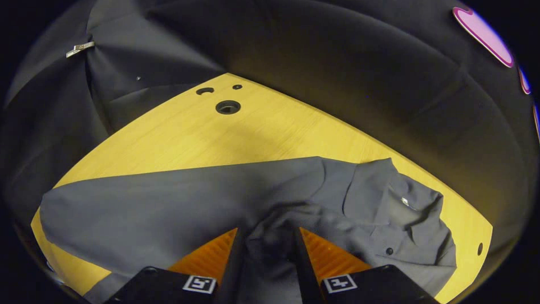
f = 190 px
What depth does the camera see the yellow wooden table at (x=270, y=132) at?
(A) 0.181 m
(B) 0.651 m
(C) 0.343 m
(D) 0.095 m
(C) 0.343 m
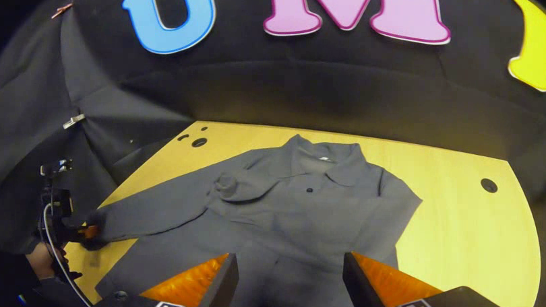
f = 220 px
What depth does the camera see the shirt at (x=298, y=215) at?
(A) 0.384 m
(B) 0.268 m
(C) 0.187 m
(A) 0.384 m
